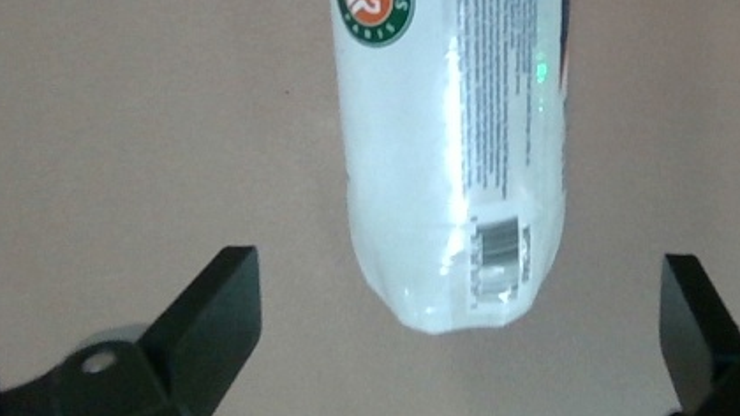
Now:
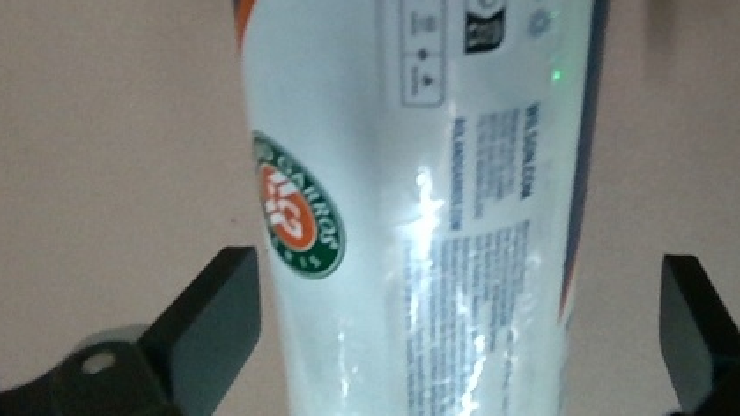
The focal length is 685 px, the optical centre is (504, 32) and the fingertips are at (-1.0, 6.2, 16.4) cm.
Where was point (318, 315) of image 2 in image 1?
[391, 75]
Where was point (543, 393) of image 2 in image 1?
[552, 153]
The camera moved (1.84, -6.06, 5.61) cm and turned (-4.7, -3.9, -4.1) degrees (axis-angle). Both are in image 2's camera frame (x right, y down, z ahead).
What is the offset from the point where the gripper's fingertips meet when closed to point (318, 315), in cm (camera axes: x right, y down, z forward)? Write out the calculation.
In image 1: (391, 75)
Lens distortion: small
Corrected for the turn = (391, 75) rotated by (4.7, 3.9, 4.1) degrees = (438, 12)
Disparity in y = 12 - 315 = -303 px
Pixels from centre = 12 - 32 = -20 px
Depth = (focal length × move down - pixels from centre × move ahead) / disparity = (685 × (-6.06) - (-20) × 5.61) / (-303) = (-4151.1 - (-112.2)) / (-303) = -4038.9 / (-303) = 13.3 cm
Right of the camera = (x - centre x) × depth / focal length = (318 - 504) × 13.3 / 685 = -3.6 cm
Down from the camera = (y - centre y) × depth / focal length = (315 - 32) × 13.3 / 685 = 5.5 cm
From the fingertips = (right, down, depth) - fingertips = (-3.6, 5.5, 13.3) - (-1.0, 6.2, 16.4) = (-2.6, -0.7, -3.1) cm
Between the fingers? maybe
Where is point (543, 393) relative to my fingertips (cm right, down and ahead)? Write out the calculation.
In image 1: (552, 153)
Lens distortion: small
Corrected for the turn = (552, 153) rotated by (4.7, 3.9, 4.1) degrees = (592, 101)
Disparity in y = 101 - 393 = -292 px
Pixels from centre = 101 - 32 = 69 px
Depth = (focal length × move down - pixels from centre × move ahead) / disparity = (685 × (-6.06) - 69 × 5.61) / (-292) = (-4151.1 - 387.09) / (-292) = -4538.19 / (-292) = 15.5 cm
Right of the camera = (x - centre x) × depth / focal length = (543 - 504) × 15.5 / 685 = 0.9 cm
Down from the camera = (y - centre y) × depth / focal length = (393 - 32) × 15.5 / 685 = 8.2 cm
From the fingertips = (right, down, depth) - fingertips = (0.9, 8.2, 15.5) - (-1.0, 6.2, 16.4) = (1.9, 2.0, -0.9) cm
Between the fingers? no
